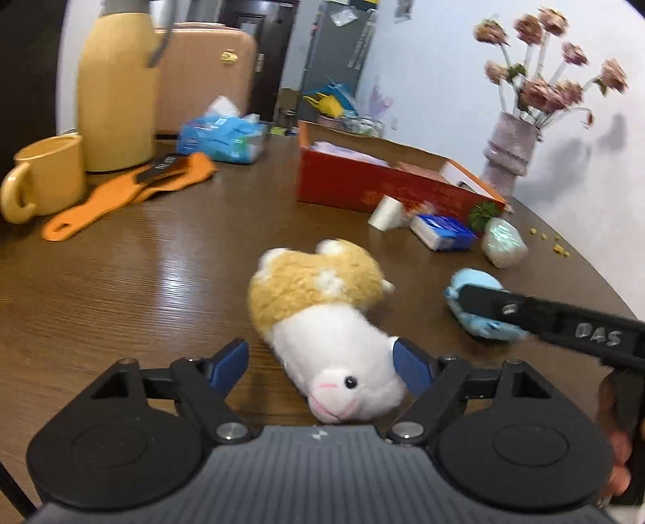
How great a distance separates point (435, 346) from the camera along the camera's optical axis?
0.229 meters

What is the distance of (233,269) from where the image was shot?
251 millimetres

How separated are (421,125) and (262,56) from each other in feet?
11.648

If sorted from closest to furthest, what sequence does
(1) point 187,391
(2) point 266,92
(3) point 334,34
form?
(1) point 187,391, (3) point 334,34, (2) point 266,92

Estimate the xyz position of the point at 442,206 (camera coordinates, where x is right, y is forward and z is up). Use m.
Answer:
(0.171, 0.398, 0.090)

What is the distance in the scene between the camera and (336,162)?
0.350m

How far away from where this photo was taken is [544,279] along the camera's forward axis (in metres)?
0.390

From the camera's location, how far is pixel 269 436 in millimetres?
59

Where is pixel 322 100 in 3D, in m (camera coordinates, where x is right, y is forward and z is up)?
(0.010, 2.505, 1.575)

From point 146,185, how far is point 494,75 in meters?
0.835

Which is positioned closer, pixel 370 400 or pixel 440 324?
pixel 370 400

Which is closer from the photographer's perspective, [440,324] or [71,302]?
[71,302]

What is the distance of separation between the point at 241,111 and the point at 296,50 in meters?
4.386

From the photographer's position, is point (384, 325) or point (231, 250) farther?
point (231, 250)

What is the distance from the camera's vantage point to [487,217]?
418 millimetres

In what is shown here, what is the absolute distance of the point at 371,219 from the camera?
38.9cm

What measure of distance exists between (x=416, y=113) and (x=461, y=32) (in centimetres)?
61.3

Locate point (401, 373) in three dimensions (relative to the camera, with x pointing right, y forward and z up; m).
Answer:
(0.036, 0.128, -0.047)

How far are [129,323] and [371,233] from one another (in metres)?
0.278

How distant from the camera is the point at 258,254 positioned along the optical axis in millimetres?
276

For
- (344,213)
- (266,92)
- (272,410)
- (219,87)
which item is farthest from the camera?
(266,92)

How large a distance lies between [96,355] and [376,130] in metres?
2.230

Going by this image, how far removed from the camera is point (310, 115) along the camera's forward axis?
285.9 centimetres
